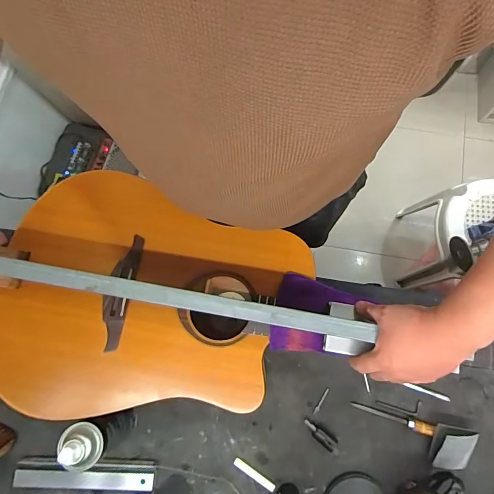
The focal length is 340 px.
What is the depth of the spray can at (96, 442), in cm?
53.2
